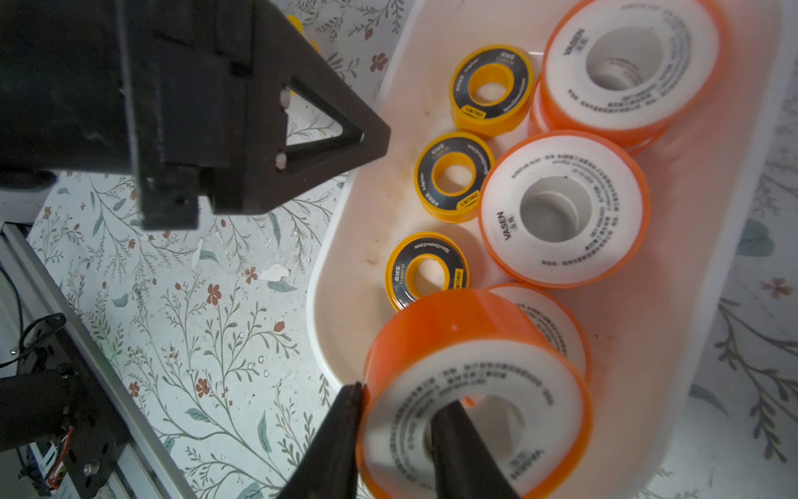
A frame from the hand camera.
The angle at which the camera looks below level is 70°.
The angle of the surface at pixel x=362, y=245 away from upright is 5°.
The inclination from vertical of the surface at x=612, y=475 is 17°.
